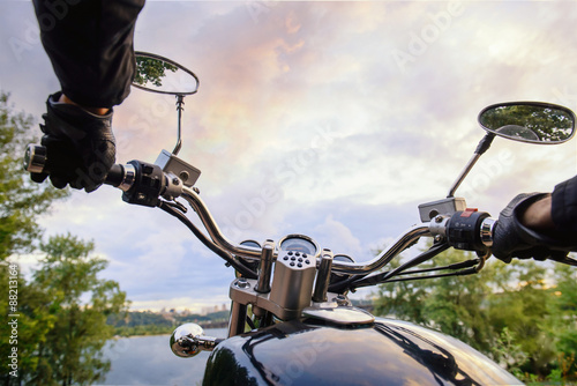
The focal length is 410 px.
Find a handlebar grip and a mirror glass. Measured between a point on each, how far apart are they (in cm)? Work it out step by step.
Handlebar grip: pixel (42, 160), depth ≈ 50.1 cm
Mirror glass: pixel (529, 121), depth ≈ 70.7 cm
Difference across the image ≈ 72.4 cm
Depth difference = 70.7 − 50.1 = 20.6 cm
Straight-line distance = √(difference across the image² + depth difference²) = √(72.4² + 20.6²) = 75.3 cm
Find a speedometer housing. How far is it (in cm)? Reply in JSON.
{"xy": [300, 245], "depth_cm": 68.1}
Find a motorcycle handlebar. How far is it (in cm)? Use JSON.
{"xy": [173, 190], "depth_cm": 63.8}
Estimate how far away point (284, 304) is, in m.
0.57
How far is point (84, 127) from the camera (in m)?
0.48
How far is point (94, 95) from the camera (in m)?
0.45
